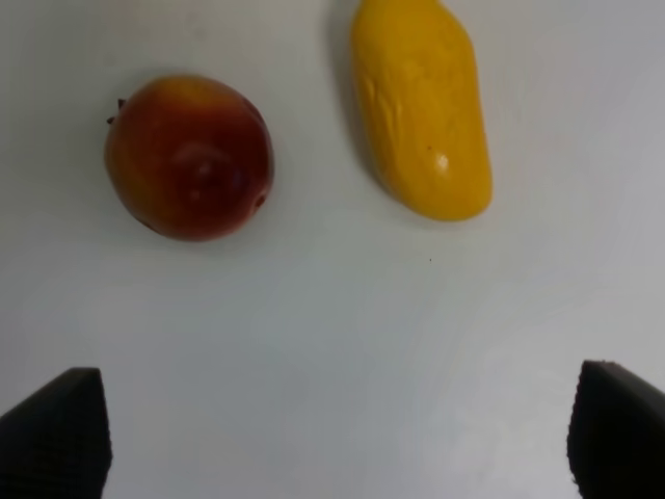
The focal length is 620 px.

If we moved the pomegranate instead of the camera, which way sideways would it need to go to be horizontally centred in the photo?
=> right
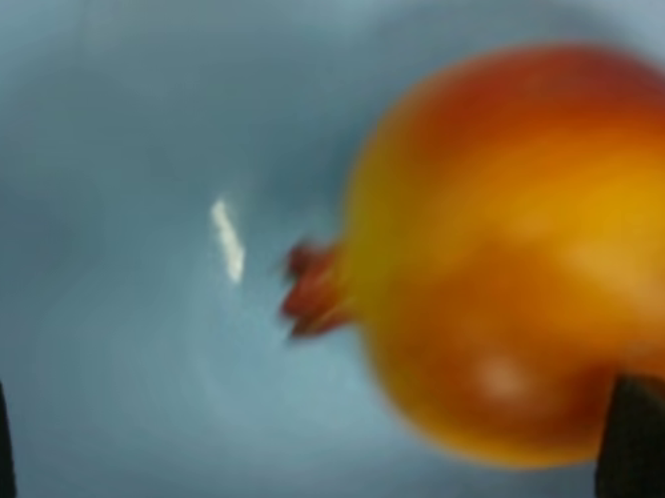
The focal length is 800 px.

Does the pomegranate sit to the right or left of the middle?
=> right
